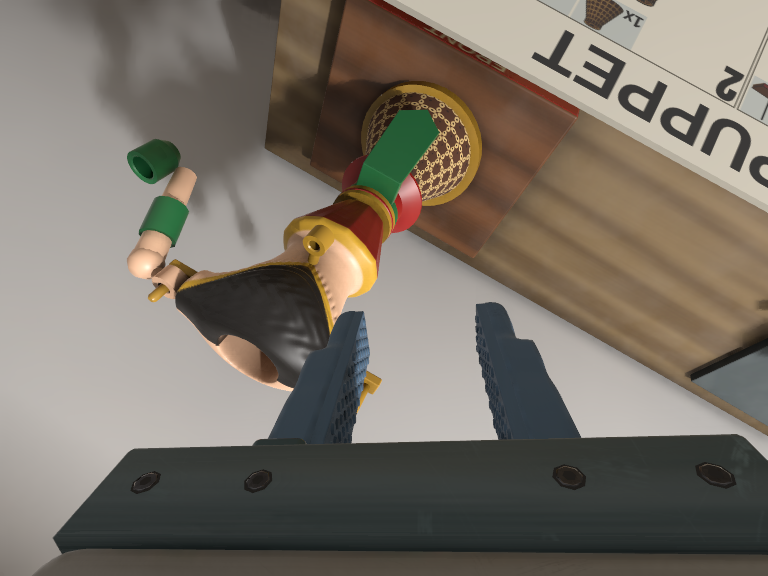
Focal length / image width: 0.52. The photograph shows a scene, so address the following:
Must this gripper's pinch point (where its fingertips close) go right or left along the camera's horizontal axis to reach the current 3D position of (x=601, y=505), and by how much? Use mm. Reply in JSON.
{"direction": "right", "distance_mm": 16}

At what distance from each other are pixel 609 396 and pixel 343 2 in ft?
1.760

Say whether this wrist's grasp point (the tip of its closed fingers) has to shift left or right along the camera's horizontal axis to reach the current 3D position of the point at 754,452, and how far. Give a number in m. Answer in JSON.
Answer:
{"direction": "right", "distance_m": 0.043}

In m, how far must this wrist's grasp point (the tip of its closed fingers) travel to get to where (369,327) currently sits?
0.299

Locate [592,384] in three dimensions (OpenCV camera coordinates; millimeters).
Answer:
(260, 120, 514)

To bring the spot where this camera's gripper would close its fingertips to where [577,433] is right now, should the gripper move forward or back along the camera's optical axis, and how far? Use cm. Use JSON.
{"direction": "back", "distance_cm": 7.3}

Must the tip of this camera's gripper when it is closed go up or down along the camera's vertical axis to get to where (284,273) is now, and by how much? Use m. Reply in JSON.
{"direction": "up", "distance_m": 0.025}

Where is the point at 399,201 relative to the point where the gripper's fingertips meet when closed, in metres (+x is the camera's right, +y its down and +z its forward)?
(-0.001, -0.090, 0.191)

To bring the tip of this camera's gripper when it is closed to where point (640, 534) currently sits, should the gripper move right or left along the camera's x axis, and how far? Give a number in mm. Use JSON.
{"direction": "right", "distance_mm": 19}

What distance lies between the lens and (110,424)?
0.326 m

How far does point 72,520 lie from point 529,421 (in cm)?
8.8

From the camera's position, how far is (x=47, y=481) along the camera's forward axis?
293 mm

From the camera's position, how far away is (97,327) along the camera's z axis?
14.42 inches

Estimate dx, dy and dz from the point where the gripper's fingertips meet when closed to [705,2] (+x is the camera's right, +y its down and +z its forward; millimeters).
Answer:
(114, -131, 3)

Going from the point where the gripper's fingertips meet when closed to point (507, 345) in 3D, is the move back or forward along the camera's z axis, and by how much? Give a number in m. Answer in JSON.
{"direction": "back", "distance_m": 0.039}

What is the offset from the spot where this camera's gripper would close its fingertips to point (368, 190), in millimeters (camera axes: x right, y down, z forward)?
(-27, -95, 169)

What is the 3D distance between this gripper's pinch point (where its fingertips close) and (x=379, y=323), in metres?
0.305

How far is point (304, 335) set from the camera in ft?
0.762

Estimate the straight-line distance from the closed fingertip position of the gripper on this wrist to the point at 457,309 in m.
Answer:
0.363

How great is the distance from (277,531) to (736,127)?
0.201 m
